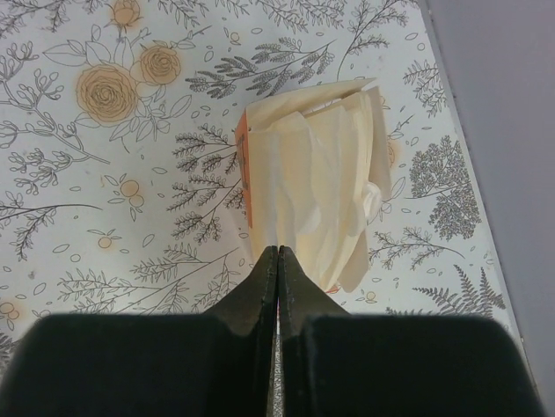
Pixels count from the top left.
**Question:** Which is the far one, the filters at (317, 191) or the spot at pixel (223, 223)?
**Answer:** That's the spot at pixel (223, 223).

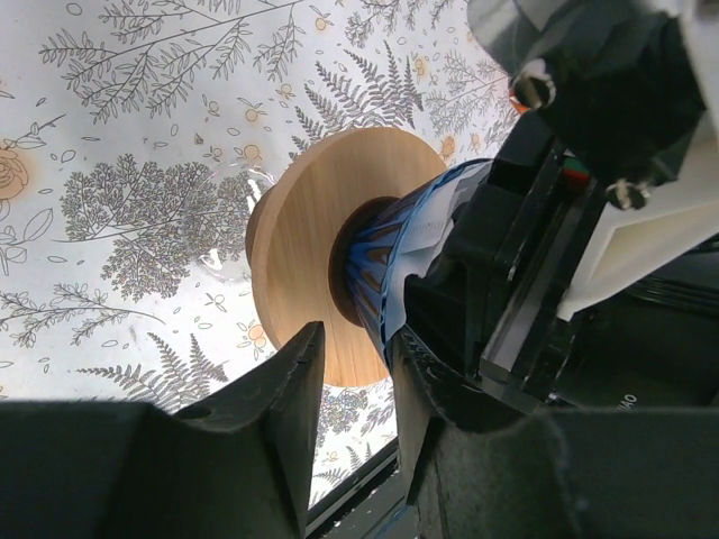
**Question:** Which is the far one, the cone at (388, 264) or the spot at pixel (353, 207)?
**Answer:** That's the spot at pixel (353, 207).

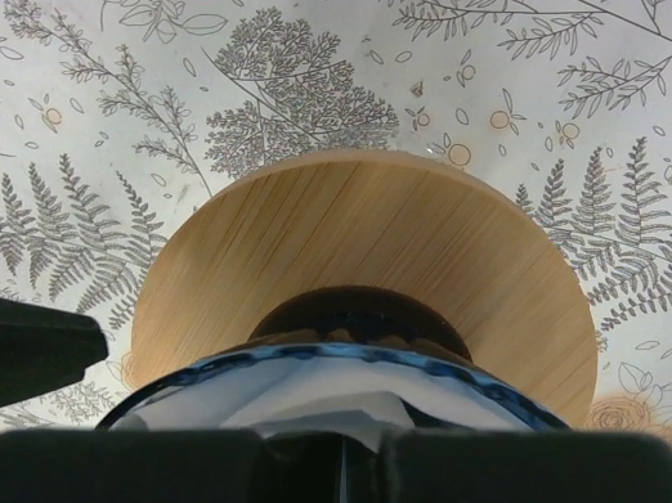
**Question:** Which is the far one, the spot at pixel (588, 54) or the white coffee filter at (318, 405)?
**Answer:** That's the spot at pixel (588, 54).

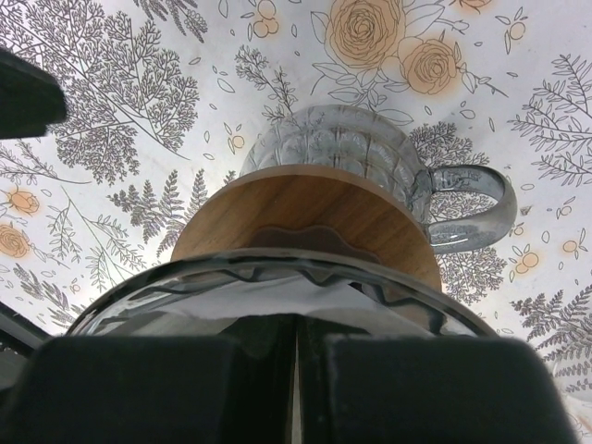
**Question:** Which is the far one, the spot at pixel (540, 99) or the spot at pixel (232, 207)?
**Answer:** That's the spot at pixel (540, 99).

